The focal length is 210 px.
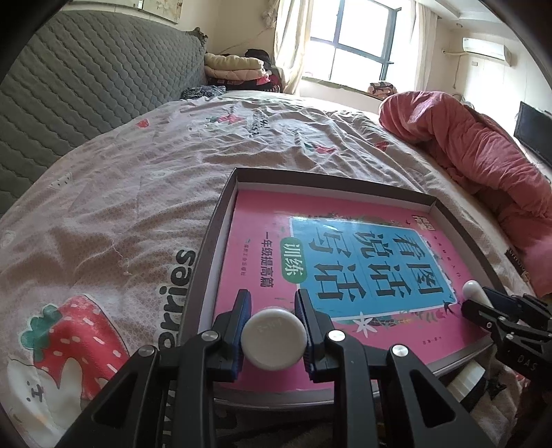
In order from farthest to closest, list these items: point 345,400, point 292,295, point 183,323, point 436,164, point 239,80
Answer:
point 239,80 → point 436,164 → point 292,295 → point 183,323 → point 345,400

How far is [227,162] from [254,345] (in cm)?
29.1

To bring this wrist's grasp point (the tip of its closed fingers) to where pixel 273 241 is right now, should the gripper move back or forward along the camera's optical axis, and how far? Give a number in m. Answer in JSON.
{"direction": "forward", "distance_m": 0.057}

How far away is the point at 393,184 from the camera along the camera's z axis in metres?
0.34

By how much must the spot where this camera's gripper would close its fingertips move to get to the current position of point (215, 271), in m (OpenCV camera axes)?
(-0.042, -0.013, 0.018)

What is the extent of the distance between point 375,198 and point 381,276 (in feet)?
0.44

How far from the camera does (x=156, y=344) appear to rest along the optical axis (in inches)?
4.23

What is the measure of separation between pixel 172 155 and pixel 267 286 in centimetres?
28.8

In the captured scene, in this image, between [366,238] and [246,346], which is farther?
[366,238]

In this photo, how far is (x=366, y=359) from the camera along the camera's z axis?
6.4 centimetres

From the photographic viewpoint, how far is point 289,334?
0.08 meters

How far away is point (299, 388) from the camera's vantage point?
0.10 metres

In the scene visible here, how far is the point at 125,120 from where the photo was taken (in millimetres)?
544

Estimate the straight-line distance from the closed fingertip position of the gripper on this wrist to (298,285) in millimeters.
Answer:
30

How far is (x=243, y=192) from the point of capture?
238 mm

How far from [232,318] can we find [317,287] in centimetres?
8.2

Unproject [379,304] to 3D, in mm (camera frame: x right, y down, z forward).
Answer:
(81, 49, 145)

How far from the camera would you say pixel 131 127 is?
0.41 metres

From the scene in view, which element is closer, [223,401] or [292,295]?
[223,401]

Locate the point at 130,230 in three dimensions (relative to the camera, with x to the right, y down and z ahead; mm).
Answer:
(-136, -10, 168)

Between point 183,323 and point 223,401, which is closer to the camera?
point 223,401

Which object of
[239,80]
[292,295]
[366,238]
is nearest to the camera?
[292,295]

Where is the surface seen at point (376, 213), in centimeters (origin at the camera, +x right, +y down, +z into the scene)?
(12.9, -3.6, 24.4)

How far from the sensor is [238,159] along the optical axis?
1.030ft

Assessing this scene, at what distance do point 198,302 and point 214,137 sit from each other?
37.3 centimetres

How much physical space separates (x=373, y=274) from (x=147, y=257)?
19.4 cm

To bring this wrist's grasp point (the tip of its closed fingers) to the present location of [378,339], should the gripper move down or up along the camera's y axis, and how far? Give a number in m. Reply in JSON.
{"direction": "down", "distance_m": 0.033}
